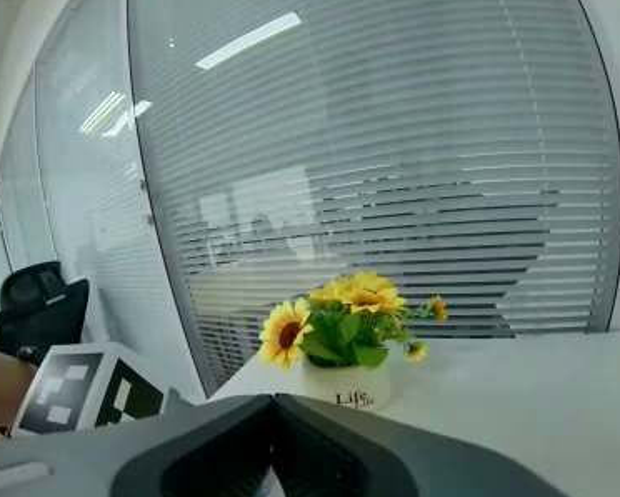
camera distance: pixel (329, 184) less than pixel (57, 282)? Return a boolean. True
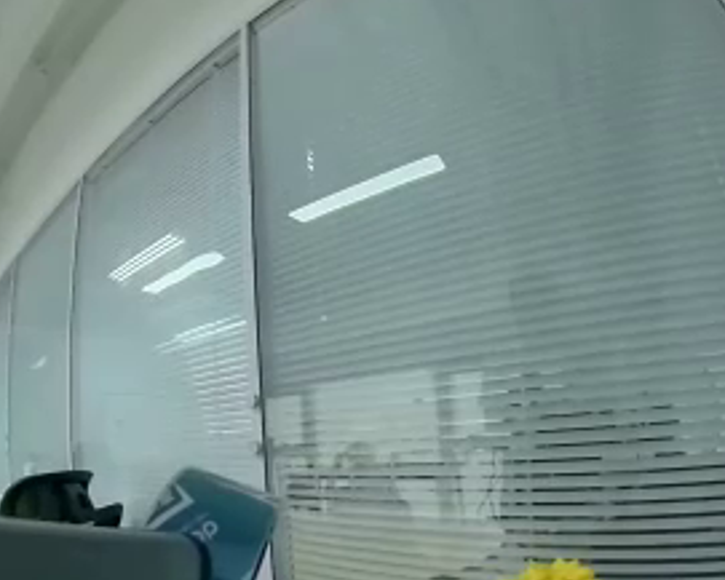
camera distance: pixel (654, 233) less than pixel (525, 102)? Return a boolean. True
